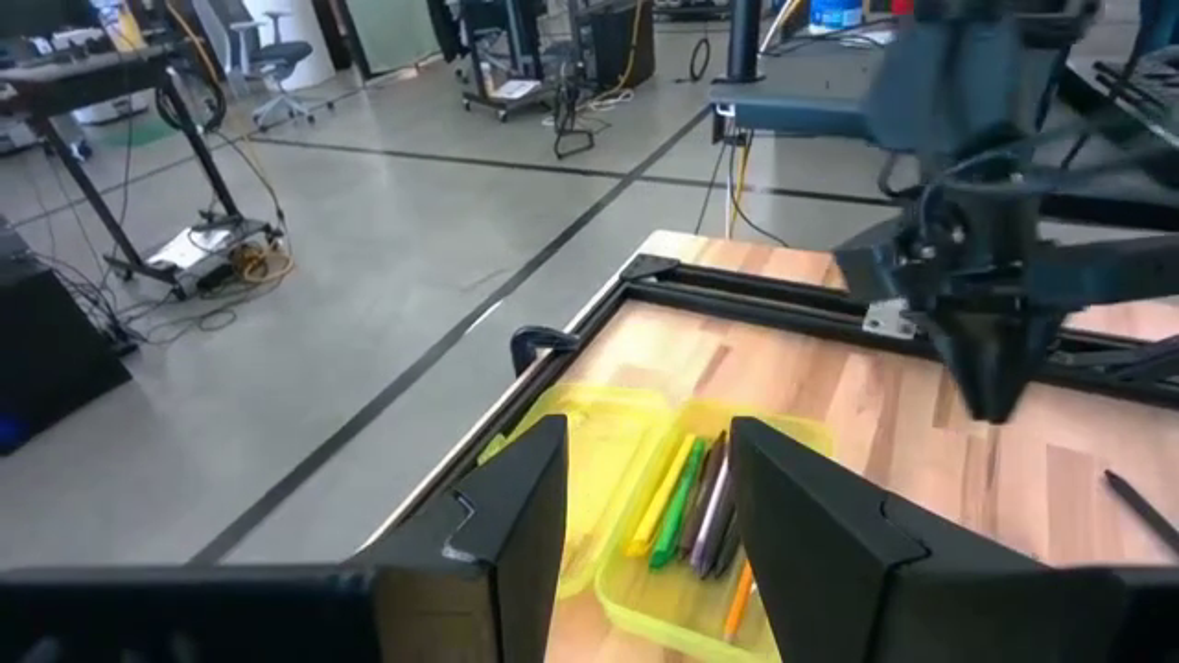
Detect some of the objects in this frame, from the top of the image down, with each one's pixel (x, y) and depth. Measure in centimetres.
- black computer tower: [607, 30], 412.4 cm
- gray office chair: [244, 58], 470.3 cm
- black desk: [45, 91], 220.1 cm
- black computer tower: [54, 361], 206.1 cm
- yellow plastic container: [614, 433], 57.5 cm
- yellow marker: [643, 538], 46.9 cm
- green marker: [665, 547], 46.0 cm
- yellow plastic container: [671, 606], 43.2 cm

